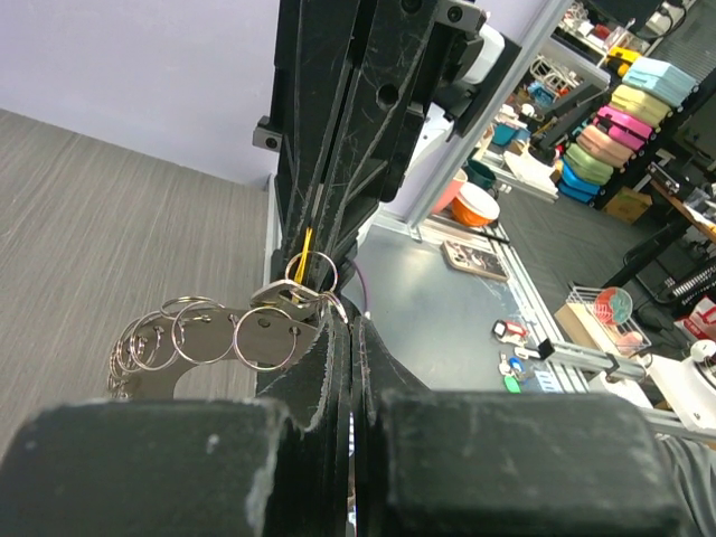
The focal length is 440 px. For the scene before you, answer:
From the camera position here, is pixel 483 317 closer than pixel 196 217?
No

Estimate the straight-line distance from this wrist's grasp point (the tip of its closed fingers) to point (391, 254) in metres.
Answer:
0.646

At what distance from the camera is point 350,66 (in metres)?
0.165

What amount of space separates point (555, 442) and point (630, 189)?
17.271 feet

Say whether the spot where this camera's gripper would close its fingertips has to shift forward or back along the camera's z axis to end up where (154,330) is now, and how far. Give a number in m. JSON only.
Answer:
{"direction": "forward", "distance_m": 0.023}

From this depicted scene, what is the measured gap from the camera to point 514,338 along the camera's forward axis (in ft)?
2.513

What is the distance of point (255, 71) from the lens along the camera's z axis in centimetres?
66.3

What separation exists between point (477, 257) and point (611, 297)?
6.837 feet

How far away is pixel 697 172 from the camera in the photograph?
404.7 cm

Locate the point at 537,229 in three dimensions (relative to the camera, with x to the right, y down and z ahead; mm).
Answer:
(1423, -326, 3491)

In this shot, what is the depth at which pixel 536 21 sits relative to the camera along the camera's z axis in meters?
0.662

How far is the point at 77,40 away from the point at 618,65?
16.440ft

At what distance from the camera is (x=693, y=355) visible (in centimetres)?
80.5

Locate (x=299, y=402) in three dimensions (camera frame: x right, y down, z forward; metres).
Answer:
(-0.010, 0.023, 0.075)

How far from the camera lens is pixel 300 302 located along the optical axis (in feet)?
0.539

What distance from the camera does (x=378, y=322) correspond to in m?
0.649

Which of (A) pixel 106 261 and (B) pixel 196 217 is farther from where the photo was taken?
(B) pixel 196 217

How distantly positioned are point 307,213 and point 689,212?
291.2 cm

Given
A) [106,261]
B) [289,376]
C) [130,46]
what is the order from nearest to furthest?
[289,376] < [106,261] < [130,46]

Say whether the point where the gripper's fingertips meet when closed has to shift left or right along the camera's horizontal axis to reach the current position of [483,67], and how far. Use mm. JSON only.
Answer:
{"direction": "right", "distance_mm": 141}

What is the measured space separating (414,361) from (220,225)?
0.345m

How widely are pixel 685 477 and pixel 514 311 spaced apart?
50.8 cm

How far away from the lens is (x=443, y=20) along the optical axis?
174mm

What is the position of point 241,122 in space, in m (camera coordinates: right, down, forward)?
(-0.193, -0.242, 0.715)

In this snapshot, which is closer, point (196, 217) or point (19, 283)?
point (19, 283)

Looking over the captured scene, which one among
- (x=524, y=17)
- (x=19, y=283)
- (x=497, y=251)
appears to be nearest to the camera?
(x=19, y=283)

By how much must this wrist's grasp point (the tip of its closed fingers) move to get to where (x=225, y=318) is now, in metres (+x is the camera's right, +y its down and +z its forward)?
(-0.047, 0.000, 0.016)
